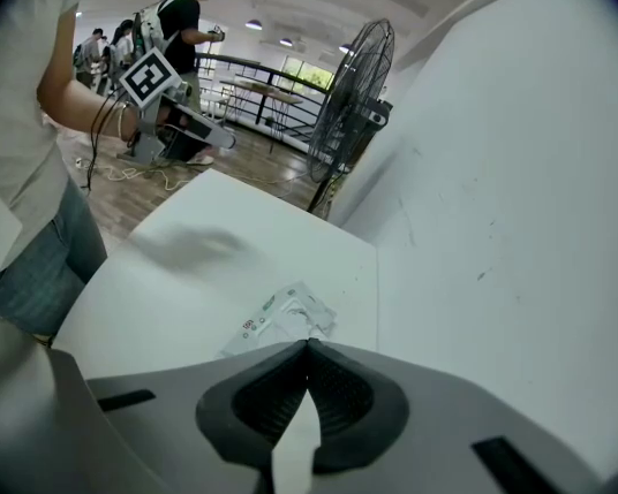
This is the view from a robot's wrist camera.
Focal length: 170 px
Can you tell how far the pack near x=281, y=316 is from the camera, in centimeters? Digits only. 26.4
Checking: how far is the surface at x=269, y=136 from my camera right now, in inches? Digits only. 97.3
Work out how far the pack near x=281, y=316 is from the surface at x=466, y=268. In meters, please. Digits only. 0.317
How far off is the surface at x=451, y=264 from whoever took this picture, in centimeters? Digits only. 26.5
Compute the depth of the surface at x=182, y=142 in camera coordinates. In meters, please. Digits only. 0.221
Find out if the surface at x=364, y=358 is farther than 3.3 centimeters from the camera yes
